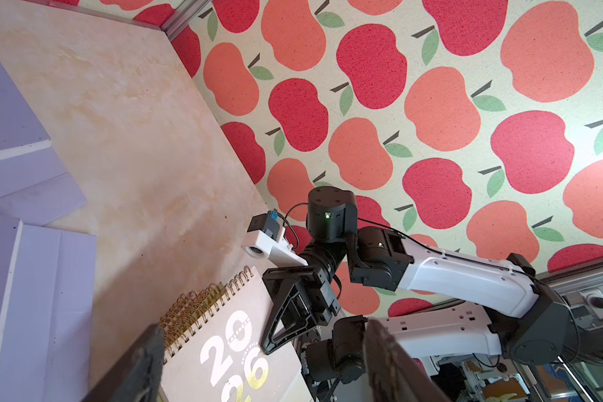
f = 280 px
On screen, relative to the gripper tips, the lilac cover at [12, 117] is higher.
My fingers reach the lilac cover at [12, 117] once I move 26.5 cm to the left, 0.2 cm up and 23.5 cm forward.
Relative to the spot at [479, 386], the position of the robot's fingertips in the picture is higher.
